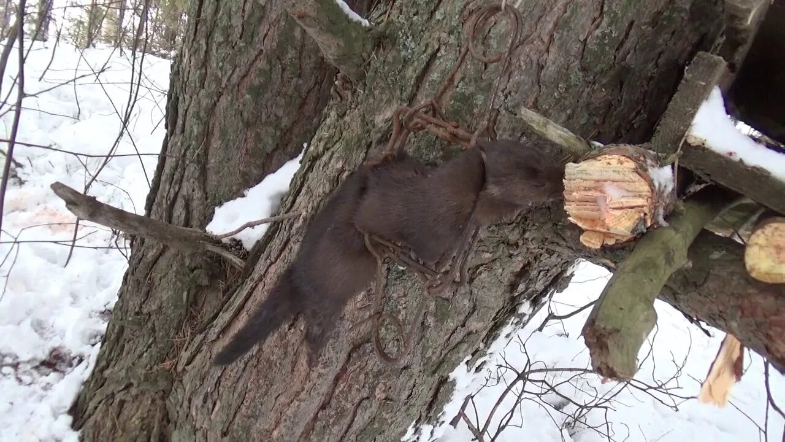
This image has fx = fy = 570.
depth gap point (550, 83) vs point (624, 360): 14.8 inches
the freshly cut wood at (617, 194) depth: 31.4 inches
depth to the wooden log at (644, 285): 29.1 inches
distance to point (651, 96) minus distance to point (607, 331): 14.0 inches
